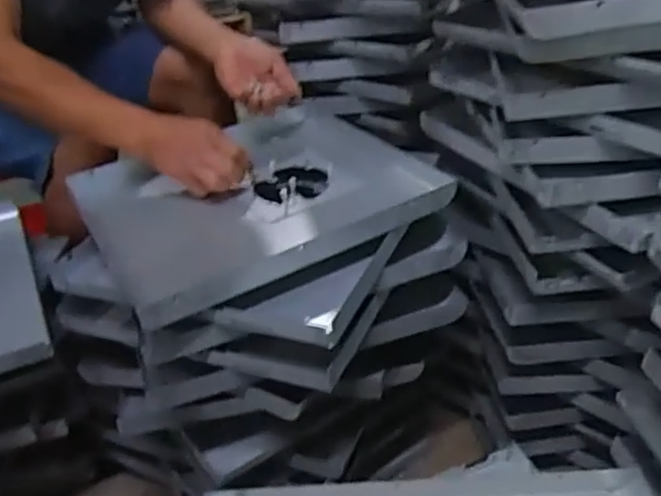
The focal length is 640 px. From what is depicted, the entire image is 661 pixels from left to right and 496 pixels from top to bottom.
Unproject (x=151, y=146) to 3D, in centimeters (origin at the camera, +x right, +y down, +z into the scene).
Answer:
(-19.9, -11.3, 71.5)

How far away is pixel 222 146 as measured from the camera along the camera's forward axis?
69.9 centimetres

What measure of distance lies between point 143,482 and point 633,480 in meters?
0.628

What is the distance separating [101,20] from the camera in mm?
907

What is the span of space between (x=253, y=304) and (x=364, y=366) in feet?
0.615

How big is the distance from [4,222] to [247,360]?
2.211 ft

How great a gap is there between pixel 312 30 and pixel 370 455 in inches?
22.03

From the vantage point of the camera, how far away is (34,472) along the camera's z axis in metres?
0.777

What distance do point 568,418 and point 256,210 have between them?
45.2cm

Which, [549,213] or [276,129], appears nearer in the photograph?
[549,213]

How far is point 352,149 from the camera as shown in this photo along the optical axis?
77.5 cm

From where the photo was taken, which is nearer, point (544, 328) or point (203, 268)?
point (203, 268)

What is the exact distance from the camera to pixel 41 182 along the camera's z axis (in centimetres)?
85.7

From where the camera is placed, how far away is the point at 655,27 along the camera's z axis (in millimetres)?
516

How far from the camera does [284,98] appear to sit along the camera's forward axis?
82.4 centimetres

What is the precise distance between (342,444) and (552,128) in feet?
1.356

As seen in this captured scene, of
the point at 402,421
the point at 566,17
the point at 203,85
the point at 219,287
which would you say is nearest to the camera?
the point at 566,17

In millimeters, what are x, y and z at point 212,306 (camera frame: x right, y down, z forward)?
(-107, 54, 586)

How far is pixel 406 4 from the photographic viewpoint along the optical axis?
788 millimetres

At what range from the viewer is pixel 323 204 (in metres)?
0.705

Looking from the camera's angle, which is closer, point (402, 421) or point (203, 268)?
point (203, 268)

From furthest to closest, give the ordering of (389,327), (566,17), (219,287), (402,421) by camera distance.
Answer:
1. (402,421)
2. (389,327)
3. (219,287)
4. (566,17)

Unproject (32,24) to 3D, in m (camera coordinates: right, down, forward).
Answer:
(-0.357, -0.268, 0.767)
